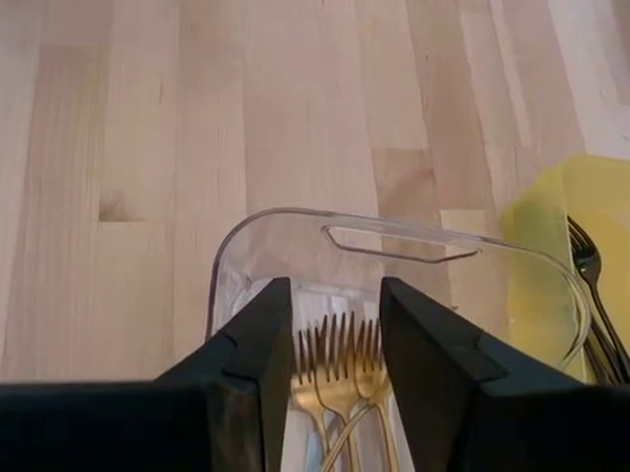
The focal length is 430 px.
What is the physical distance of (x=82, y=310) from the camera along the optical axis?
245 mm

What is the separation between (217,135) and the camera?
0.295 meters

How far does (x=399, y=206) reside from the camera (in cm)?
31.1

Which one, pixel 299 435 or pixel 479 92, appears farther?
pixel 479 92

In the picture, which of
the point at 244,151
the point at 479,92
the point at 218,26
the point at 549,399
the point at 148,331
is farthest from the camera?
the point at 479,92

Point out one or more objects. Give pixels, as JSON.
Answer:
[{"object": "clear tray", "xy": [399, 239]}]

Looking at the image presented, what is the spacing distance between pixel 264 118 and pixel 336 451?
225 millimetres

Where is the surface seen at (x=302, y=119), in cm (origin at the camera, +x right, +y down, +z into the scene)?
(-1.0, -8.6, 31.3)

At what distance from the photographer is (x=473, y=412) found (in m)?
0.061

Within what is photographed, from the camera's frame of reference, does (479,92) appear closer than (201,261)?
No

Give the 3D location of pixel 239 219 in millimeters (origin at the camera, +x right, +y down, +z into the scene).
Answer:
(-51, -11, 282)

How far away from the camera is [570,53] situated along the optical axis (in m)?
0.391

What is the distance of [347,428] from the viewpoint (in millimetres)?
255

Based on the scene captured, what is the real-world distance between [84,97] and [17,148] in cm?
5.5

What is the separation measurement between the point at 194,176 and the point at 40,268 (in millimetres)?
110

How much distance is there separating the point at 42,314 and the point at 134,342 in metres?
0.056

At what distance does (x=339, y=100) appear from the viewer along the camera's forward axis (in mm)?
325

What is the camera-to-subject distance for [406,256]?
30.0 cm
